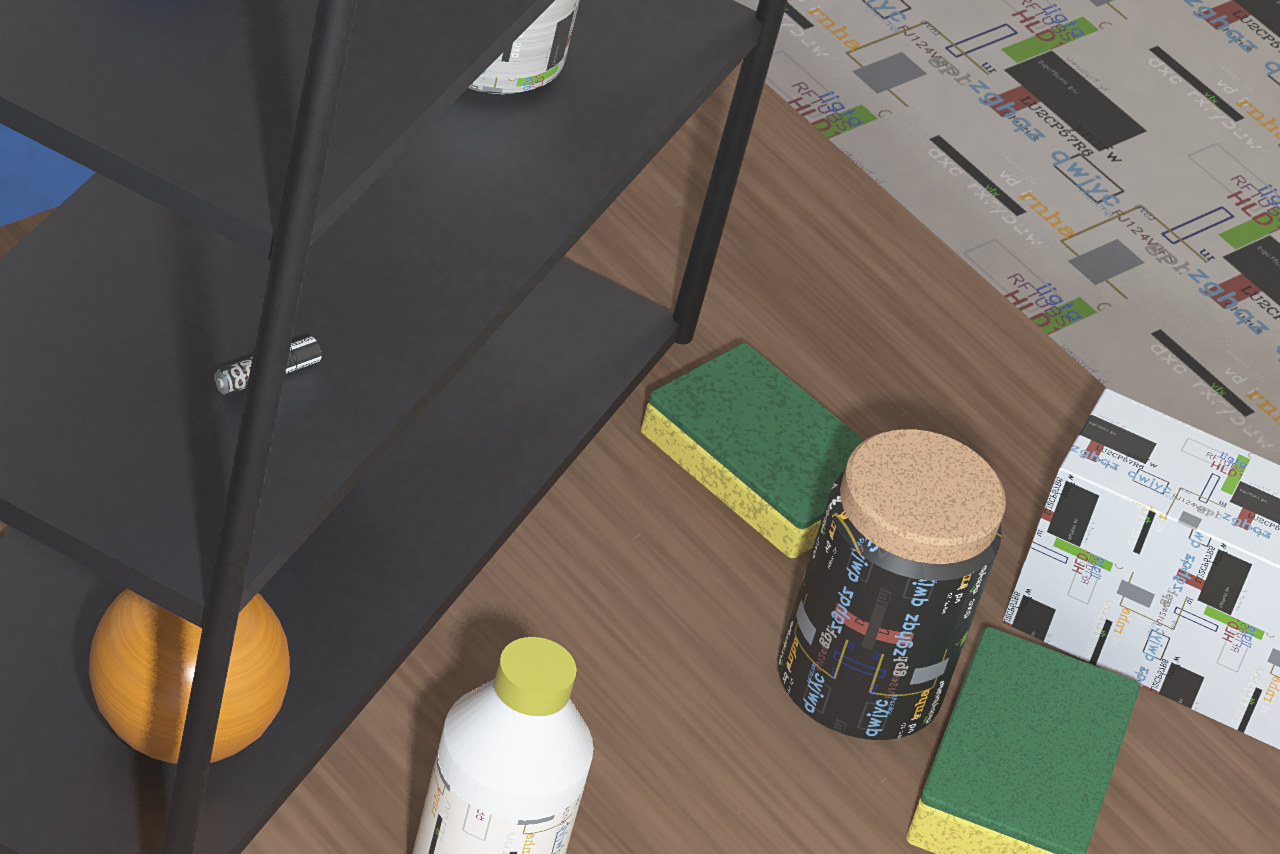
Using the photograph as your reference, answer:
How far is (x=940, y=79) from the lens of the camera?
356.1 centimetres

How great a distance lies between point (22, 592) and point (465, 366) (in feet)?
0.85

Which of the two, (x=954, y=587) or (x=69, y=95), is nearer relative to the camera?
(x=69, y=95)

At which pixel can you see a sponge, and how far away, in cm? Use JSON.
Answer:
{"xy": [754, 443], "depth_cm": 192.1}

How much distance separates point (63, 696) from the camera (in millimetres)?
1746

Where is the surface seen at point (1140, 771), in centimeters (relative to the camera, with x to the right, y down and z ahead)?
(22.0, 15.2, 185.5)

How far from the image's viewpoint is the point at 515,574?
186.6 cm

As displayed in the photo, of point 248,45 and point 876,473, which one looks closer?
point 248,45

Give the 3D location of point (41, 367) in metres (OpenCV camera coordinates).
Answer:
(-0.230, -0.023, 1.620)

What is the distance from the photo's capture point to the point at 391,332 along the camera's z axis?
5.492 feet

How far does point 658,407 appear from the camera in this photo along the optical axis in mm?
1931

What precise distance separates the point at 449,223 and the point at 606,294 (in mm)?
277

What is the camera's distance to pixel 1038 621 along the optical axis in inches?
74.62

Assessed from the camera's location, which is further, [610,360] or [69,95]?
[610,360]

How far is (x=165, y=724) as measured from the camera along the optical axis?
168.8 centimetres

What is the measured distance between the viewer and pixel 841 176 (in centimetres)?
211.7

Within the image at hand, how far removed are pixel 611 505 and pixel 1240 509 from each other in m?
0.28

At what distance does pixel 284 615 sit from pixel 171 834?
0.664 feet
